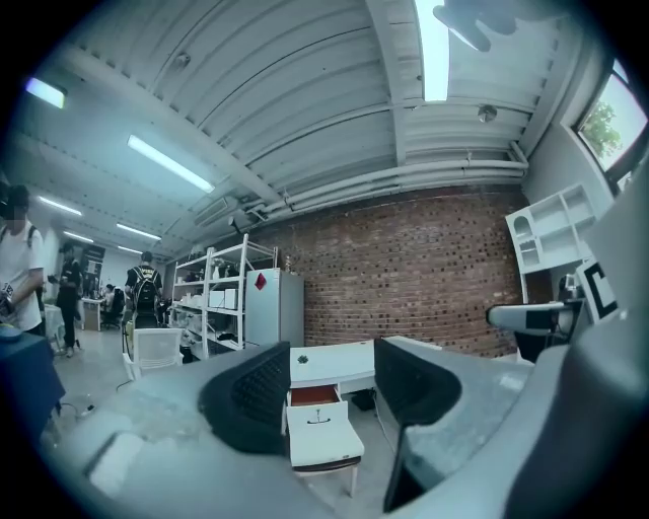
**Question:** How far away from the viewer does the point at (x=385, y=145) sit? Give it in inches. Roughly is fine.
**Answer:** 57 in.

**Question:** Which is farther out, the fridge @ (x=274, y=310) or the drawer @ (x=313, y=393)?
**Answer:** The fridge.

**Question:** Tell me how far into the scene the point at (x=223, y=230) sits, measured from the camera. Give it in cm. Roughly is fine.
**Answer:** 276 cm.

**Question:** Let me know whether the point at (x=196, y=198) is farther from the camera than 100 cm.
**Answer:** Yes.

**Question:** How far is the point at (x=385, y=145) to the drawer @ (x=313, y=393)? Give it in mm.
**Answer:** 2388 mm.

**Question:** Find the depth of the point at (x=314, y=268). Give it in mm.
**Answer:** 2009 mm.

